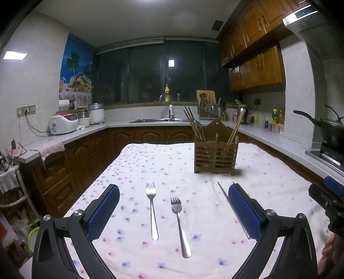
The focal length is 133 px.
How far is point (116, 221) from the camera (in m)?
0.234
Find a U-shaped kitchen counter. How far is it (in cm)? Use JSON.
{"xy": [121, 124], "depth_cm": 149.5}
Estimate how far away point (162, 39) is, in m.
1.702
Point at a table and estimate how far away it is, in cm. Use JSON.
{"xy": [137, 162], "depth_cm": 54.0}
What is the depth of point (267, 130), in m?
1.133
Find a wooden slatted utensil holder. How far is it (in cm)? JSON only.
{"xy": [215, 155], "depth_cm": 42.5}
